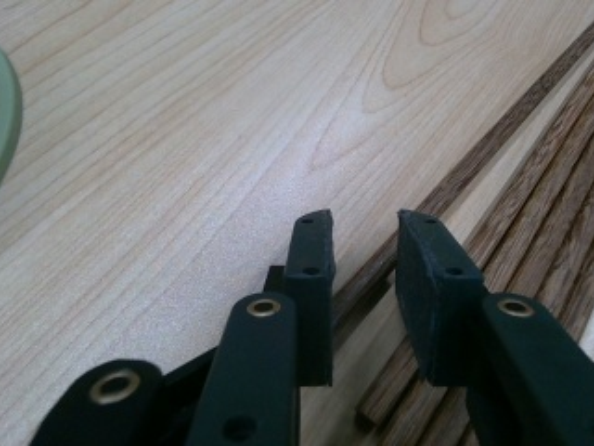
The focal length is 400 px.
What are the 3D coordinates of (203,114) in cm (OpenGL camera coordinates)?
(-3.2, 3.8, -14.3)

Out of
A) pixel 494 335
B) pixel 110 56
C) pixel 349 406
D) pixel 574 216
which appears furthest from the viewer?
pixel 110 56

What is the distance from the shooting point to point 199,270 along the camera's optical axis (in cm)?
11.5

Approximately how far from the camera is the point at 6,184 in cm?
13.1

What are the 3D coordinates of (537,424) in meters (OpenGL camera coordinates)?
(0.030, -0.025, -0.047)

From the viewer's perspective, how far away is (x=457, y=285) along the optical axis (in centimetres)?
6.9

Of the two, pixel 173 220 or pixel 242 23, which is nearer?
pixel 173 220

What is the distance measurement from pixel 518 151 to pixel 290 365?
11.5 centimetres

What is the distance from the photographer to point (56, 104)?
14.7 cm

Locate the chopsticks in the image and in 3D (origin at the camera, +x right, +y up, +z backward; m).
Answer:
(526, 186), at (0.073, 0.012, -0.123)

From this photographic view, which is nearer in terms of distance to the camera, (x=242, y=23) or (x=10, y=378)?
(x=10, y=378)

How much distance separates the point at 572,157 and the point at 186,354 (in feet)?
0.441

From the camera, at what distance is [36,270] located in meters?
0.117

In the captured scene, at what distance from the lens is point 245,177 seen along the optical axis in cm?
13.0

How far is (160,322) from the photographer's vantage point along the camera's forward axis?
0.108 meters

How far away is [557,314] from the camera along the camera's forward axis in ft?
0.338

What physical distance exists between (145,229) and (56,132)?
52 millimetres

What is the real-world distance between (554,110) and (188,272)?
13.8 centimetres
